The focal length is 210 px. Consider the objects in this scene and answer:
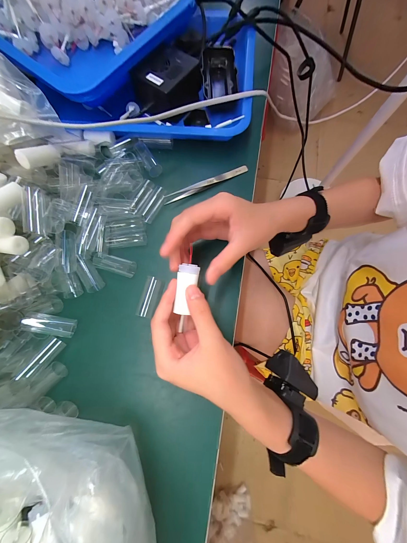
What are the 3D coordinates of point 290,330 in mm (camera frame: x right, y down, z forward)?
(165, 112, 393)

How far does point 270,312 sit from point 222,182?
25.4cm

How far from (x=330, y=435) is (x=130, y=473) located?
20.5cm

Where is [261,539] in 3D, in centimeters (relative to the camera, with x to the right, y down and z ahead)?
(21.5, 99.0, 76.4)

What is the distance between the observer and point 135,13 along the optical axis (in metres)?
0.278

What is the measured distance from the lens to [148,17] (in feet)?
0.907

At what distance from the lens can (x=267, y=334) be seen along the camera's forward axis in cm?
40.1

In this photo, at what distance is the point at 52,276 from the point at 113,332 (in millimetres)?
102

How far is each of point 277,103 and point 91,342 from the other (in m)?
1.431

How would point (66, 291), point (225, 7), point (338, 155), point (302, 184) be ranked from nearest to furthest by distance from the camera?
point (66, 291), point (225, 7), point (302, 184), point (338, 155)

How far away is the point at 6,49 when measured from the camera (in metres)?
0.268

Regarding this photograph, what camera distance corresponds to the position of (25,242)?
0.755 feet

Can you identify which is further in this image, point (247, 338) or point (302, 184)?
point (302, 184)

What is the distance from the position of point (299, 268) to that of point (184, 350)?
0.343m

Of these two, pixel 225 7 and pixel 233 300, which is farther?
pixel 225 7

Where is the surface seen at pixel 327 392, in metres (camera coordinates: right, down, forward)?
(0.210, 0.205, 0.352)

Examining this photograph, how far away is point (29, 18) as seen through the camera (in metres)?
0.271

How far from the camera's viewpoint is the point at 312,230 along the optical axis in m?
0.285

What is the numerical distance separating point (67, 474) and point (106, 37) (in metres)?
0.495

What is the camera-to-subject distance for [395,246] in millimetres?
257

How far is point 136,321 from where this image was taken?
250 millimetres

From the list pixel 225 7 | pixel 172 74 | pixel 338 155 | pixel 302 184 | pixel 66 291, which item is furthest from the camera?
pixel 338 155
